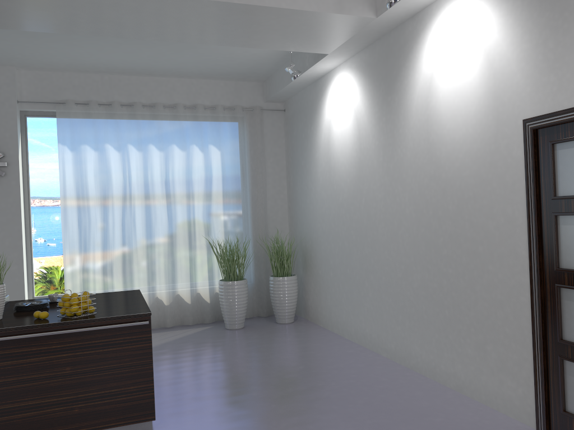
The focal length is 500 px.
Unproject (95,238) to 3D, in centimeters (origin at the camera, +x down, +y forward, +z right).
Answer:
(32, 658, -253)

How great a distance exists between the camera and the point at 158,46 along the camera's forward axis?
226 inches

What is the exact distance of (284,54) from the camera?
619cm

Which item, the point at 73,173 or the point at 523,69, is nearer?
the point at 523,69

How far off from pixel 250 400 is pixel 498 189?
2.52m

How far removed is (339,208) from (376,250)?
3.11 ft

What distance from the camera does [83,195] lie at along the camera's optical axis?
6540mm

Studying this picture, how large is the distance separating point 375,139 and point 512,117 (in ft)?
5.97

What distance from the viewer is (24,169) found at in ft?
21.2

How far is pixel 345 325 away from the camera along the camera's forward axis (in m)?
5.90

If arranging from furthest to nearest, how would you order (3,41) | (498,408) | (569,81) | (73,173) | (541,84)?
(73,173), (3,41), (498,408), (541,84), (569,81)

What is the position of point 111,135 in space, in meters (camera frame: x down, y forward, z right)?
(-1.06, 6.66, -2.35)

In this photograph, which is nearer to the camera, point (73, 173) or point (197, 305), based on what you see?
point (73, 173)

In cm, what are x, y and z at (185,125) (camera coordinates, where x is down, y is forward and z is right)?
(-126, 698, -143)

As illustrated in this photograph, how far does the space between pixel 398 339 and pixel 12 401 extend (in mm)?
3282

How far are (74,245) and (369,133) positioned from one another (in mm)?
4054

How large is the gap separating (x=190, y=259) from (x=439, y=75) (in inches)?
168

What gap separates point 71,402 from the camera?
332 cm

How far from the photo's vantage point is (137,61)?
245 inches

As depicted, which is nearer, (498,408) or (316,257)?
(498,408)

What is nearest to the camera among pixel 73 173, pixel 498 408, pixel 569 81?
pixel 569 81

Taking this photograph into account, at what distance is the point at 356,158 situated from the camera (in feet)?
17.9

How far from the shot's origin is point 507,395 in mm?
3528
